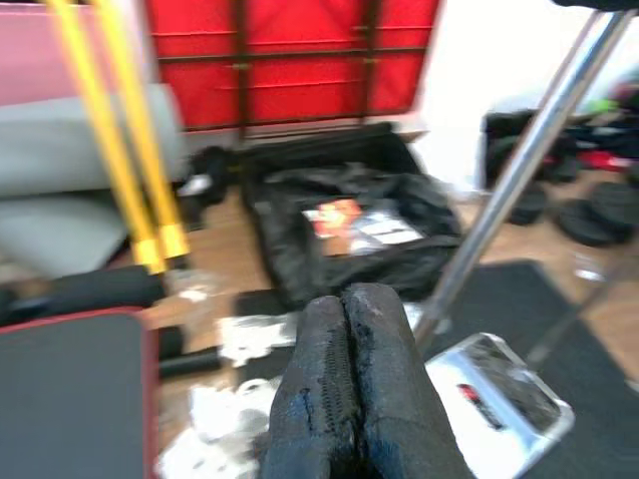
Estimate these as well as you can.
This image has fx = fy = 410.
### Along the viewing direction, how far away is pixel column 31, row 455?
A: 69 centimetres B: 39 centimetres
B: 39 centimetres

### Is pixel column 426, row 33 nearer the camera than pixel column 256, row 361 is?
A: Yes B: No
B: No

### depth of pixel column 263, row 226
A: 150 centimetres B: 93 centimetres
B: 93 centimetres

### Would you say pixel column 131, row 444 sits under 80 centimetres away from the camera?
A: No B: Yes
B: Yes

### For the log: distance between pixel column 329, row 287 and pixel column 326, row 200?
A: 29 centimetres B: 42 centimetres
A: 29 centimetres

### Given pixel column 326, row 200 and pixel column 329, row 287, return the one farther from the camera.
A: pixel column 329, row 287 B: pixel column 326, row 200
B: pixel column 326, row 200

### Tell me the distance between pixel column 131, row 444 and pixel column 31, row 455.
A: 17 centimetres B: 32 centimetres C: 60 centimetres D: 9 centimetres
D: 9 centimetres

